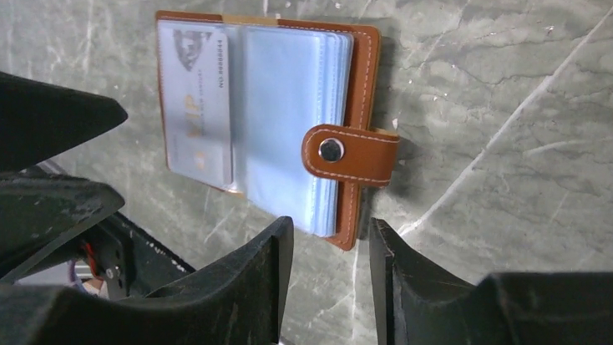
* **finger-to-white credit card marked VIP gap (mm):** 127
